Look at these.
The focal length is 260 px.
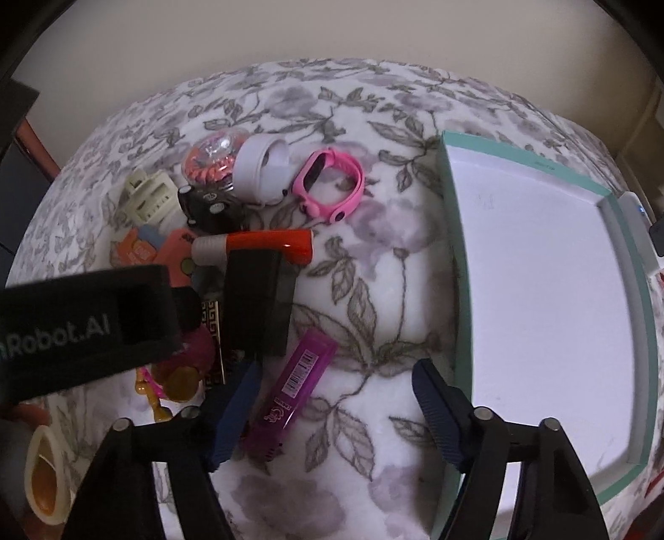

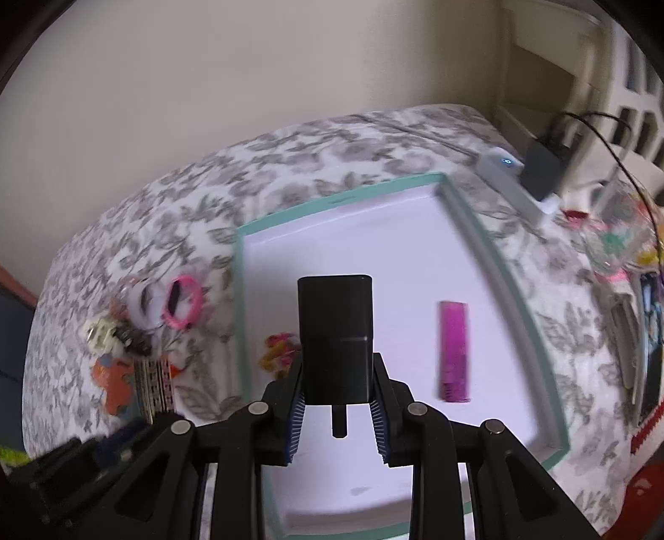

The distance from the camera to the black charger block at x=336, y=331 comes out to 9.4 centimetres.
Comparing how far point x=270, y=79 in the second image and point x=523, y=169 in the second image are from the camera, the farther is point x=270, y=79 in the second image.
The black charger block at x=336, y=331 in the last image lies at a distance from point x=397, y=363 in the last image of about 11.7 centimetres.
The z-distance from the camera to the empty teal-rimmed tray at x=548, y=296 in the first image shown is 13.9 centimetres.
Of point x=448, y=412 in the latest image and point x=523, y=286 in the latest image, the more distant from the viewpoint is point x=523, y=286 in the latest image.
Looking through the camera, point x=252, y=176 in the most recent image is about 35.3 centimetres away.
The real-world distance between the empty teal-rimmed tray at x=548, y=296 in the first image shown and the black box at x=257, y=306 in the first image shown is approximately 19.2 centimetres.
